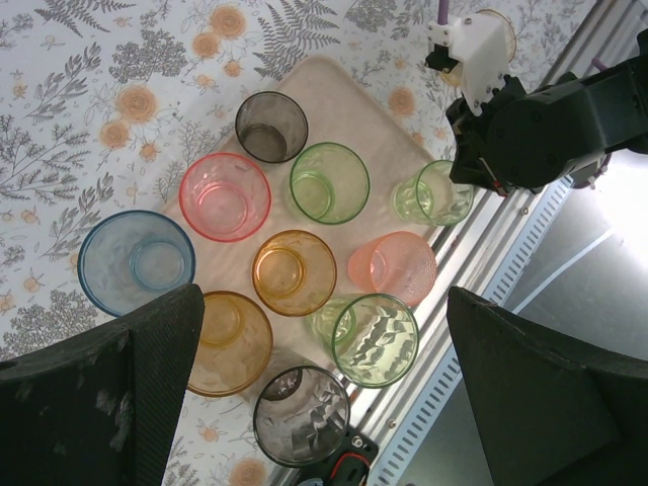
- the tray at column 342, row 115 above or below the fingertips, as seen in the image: above
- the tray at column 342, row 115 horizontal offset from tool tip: right: 2.2 centimetres
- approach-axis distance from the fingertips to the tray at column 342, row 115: 36.3 centimetres
